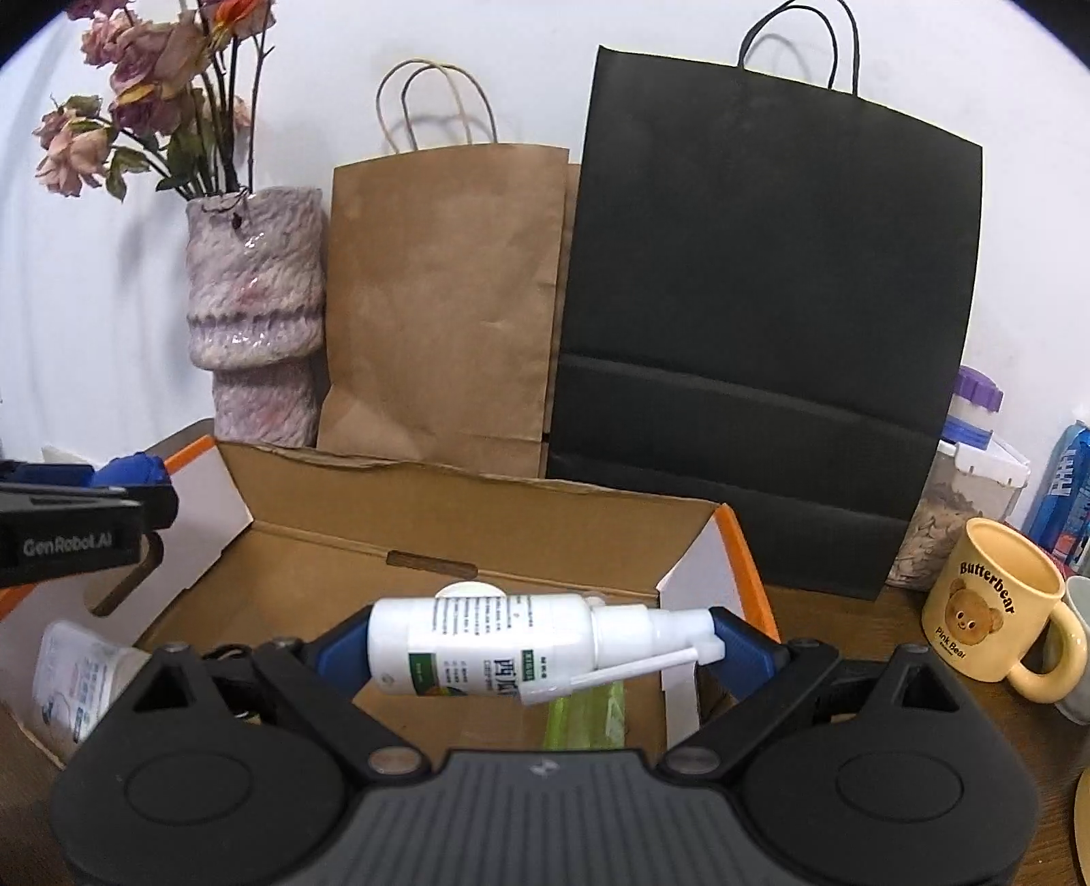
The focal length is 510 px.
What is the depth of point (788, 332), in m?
0.25
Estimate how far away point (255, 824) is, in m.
0.04
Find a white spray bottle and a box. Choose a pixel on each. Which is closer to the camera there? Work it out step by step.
White spray bottle: at (471, 638), depth ~ 11.2 cm
Box: at (342, 533), depth ~ 30.3 cm
Compare the depths: 11.2 < 30.3
Closer: white spray bottle
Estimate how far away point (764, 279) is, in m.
0.24
